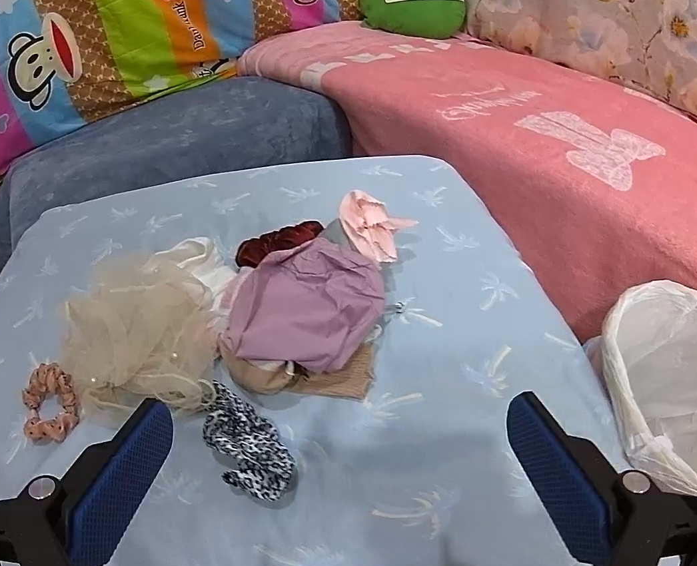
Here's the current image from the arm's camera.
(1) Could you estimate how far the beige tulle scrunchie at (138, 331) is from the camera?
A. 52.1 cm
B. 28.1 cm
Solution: B
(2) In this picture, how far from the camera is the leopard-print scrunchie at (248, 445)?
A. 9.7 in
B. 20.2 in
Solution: A
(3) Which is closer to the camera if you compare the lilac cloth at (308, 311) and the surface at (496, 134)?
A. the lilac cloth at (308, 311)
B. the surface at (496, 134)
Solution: A
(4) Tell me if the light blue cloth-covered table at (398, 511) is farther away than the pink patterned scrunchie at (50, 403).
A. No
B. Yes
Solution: A
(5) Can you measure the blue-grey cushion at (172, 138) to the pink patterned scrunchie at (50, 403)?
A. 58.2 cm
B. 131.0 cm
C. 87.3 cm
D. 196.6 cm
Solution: A
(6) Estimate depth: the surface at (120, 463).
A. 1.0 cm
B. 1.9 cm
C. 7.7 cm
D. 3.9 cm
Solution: C
